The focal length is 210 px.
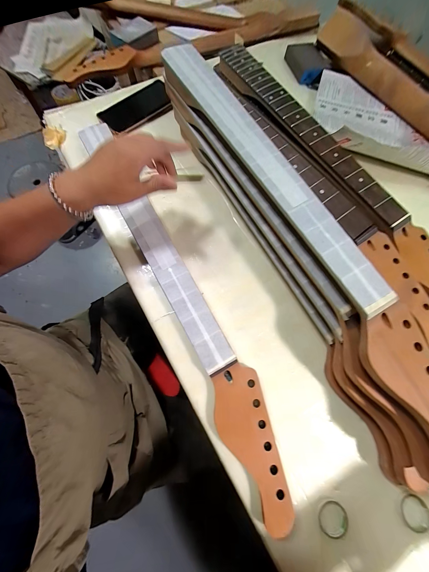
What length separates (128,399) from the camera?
0.41 meters

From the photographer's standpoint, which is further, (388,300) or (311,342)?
(311,342)

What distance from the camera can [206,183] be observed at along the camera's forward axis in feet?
1.27

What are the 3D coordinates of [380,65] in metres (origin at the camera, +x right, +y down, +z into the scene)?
(0.323, -0.428, 0.405)

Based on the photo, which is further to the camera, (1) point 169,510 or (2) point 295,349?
(1) point 169,510

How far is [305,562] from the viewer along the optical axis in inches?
9.34

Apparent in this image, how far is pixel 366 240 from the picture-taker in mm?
309

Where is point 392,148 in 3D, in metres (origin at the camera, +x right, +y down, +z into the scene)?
(0.304, -0.235, 0.355)

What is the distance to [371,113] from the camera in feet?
1.42

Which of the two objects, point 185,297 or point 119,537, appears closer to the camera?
point 185,297

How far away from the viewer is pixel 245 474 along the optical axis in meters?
0.25

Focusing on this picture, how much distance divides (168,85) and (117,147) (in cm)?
22.3

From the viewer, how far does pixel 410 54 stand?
46.4 cm

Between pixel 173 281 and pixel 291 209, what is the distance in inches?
7.11

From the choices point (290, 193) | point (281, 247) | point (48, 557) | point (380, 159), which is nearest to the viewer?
point (48, 557)

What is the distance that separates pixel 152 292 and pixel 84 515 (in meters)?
0.24

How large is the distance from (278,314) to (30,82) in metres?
1.47

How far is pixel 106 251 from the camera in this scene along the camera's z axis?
3.868 ft

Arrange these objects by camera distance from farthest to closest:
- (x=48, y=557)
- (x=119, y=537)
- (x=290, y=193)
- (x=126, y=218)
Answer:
(x=119, y=537) > (x=126, y=218) > (x=290, y=193) > (x=48, y=557)

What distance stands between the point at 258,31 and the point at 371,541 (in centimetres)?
106.3

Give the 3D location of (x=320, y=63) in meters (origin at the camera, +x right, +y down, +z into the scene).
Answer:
(0.270, -0.566, 0.530)

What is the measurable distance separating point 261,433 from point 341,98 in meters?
0.65

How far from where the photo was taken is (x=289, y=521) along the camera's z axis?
0.768 feet
